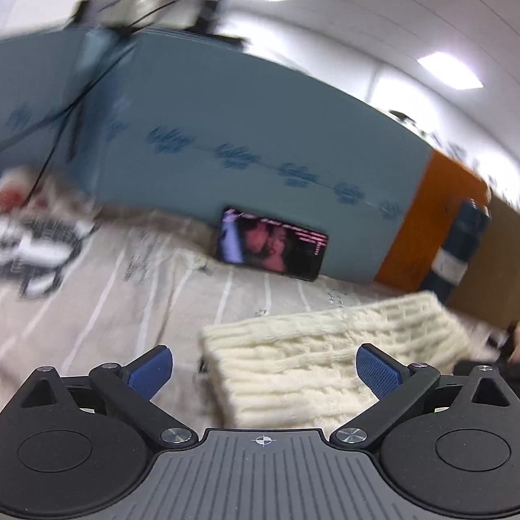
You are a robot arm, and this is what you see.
Input: How wide is the phone, so I know how far to open the claw? Answer in centimeters. Answer in JSON.
Output: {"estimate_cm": 7.3}
Input: Need the closer of the black-and-white cartoon dog and the phone to the camera. Answer in JSON.
Output: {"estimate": "black-and-white cartoon dog"}
